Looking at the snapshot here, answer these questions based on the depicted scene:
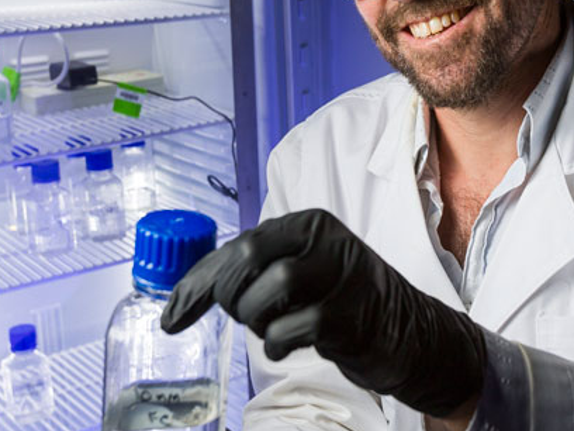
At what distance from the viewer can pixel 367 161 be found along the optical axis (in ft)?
5.29

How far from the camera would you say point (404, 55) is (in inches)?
57.9

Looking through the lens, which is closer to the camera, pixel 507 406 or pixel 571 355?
pixel 507 406

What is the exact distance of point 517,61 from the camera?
1461 millimetres

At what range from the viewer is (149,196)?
2.83m

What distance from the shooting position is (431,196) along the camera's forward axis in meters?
1.55

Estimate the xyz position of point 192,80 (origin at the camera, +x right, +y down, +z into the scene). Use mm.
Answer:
(-253, -361, 2714)

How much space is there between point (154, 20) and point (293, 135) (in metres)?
0.74

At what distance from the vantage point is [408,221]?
4.86ft

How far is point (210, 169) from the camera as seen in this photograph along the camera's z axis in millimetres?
2740

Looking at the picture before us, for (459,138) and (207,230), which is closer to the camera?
(207,230)

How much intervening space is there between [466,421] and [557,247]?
1.53 ft

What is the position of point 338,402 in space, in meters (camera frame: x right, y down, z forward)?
(0.08, 0.28, 1.55)

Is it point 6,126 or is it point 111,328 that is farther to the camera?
point 6,126

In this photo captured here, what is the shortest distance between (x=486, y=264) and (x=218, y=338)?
21.4 inches

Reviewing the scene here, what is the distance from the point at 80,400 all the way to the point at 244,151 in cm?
73

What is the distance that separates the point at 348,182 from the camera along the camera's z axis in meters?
1.62

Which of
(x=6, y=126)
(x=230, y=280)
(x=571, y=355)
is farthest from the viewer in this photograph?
(x=6, y=126)

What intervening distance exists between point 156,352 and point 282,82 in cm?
135

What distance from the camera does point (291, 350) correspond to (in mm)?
873

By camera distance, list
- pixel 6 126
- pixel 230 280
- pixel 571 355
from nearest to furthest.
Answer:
pixel 230 280, pixel 571 355, pixel 6 126

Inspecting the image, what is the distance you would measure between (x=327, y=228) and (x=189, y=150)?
1.96 meters

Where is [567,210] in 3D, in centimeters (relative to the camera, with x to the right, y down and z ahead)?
(39, -1, 135)
